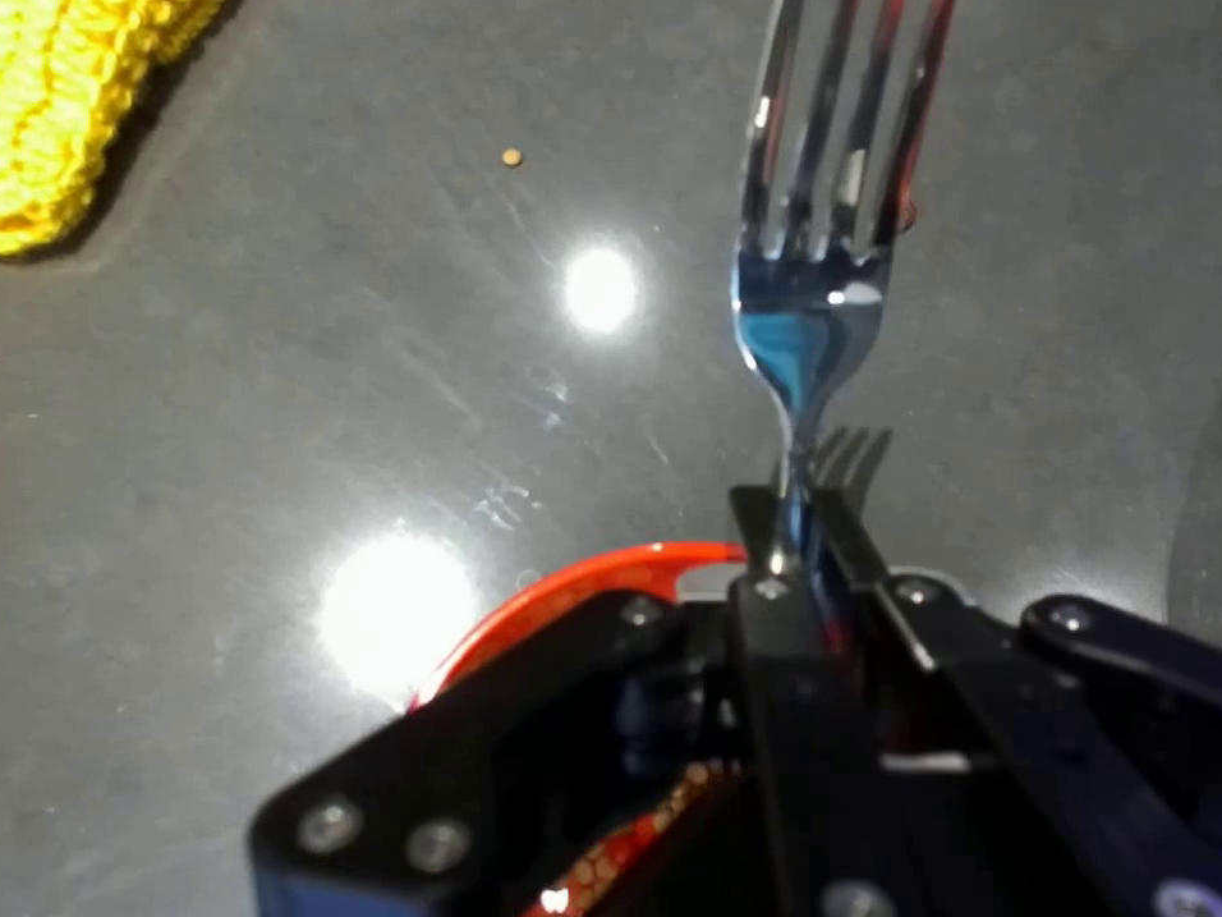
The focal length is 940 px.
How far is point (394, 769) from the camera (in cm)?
9.1
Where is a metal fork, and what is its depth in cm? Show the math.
Position in the image: (809, 282)
Edges: (734, 261), (885, 288)
Span in pixels = sqrt((885 - 734)^2 + (288 - 261)^2) = 153 px
Real span: about 2.5 cm
Distance = focal length * real span / span in pixels = 940 * 2.5 / 153 = 15.4 cm
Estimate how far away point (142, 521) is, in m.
0.254
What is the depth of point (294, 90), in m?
0.291
